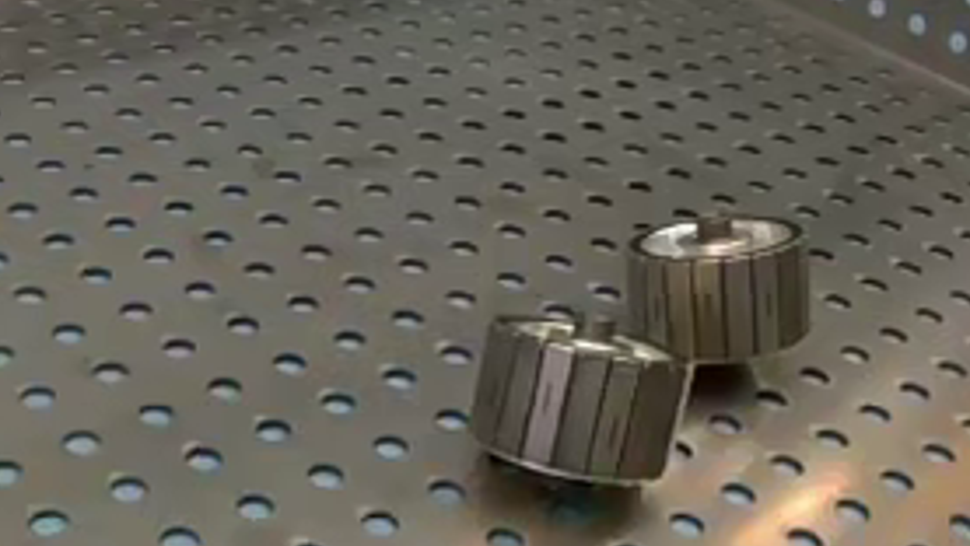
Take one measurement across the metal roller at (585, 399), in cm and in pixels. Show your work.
Physical size ~ 3.5 cm
Edges: (477, 379), (677, 416)
Apparent size = sqrt((677 - 477)**2 + (416 - 379)**2) = 203 px
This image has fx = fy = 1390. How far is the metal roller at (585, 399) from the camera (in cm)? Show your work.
Distance = focal length * physical size / apparent size = 1390 * 3.5 / 203 = 24.0 cm
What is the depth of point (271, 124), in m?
0.351
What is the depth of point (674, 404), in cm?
24.0
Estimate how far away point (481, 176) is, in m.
0.346
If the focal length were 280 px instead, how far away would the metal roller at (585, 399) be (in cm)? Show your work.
Distance = focal length * physical size / apparent size = 280 * 3.5 / 203 = 4.8 cm
